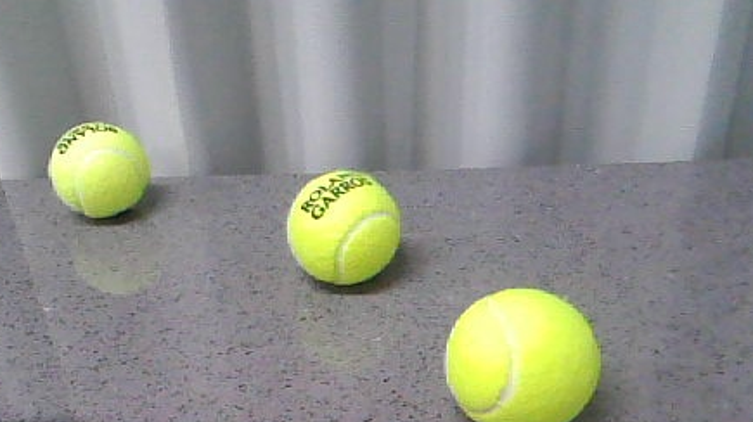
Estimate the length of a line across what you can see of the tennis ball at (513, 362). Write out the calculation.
Real size ≈ 6.6 cm
Endpoints: (445, 362), (599, 362)
Size in pixels = 599 − 445 = 154 px
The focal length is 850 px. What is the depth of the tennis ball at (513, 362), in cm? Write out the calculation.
Distance from the camera = focal length × real size ÷ size in pixels = 850 × 6.6 ÷ 154 = 36.4 cm
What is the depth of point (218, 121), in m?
0.678
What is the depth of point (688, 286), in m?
0.487
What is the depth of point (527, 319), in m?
0.365
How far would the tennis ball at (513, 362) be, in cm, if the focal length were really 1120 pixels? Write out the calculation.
Distance from the camera = focal length × real size ÷ size in pixels = 1120 × 6.6 ÷ 154 = 48.0 cm
